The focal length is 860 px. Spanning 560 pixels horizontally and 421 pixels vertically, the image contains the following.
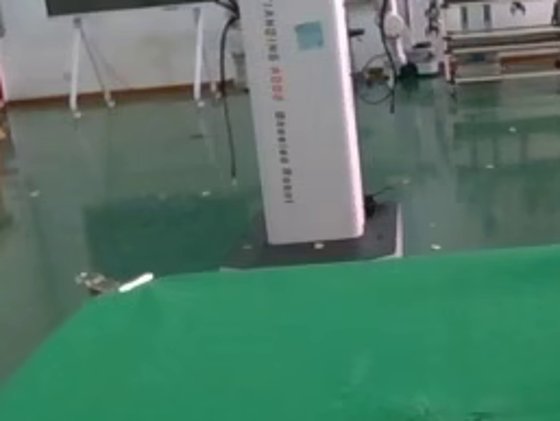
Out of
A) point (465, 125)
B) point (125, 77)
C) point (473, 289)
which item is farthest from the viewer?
point (125, 77)

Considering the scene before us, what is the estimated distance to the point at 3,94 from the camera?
24.151 feet

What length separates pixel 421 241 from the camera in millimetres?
3218

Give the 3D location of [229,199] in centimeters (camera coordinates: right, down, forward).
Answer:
(-23.2, -5.4, 426.7)

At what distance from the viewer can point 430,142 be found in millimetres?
4526

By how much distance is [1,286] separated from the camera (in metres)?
3.54

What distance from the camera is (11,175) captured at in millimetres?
5151

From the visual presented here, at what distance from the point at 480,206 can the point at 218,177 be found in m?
1.62

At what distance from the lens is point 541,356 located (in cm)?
67.7

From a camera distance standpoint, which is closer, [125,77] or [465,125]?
[465,125]

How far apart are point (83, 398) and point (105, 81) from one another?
6651 millimetres

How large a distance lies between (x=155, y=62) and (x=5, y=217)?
2.93 m

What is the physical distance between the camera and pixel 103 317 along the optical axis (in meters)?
0.88

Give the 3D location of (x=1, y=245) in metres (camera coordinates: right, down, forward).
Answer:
(-1.221, 0.153, 4.013)

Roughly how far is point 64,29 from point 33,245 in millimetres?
3727

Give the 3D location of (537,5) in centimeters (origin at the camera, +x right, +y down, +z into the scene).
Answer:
(180.6, -144.4, 581.6)

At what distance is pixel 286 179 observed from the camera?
288.8 centimetres

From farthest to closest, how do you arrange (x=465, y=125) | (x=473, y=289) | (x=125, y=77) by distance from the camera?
(x=125, y=77) → (x=465, y=125) → (x=473, y=289)

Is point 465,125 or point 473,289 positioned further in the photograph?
point 465,125

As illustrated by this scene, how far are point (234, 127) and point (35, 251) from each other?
208.2cm

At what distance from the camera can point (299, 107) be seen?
9.046ft

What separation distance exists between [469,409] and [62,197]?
13.718ft

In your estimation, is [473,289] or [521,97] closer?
[473,289]
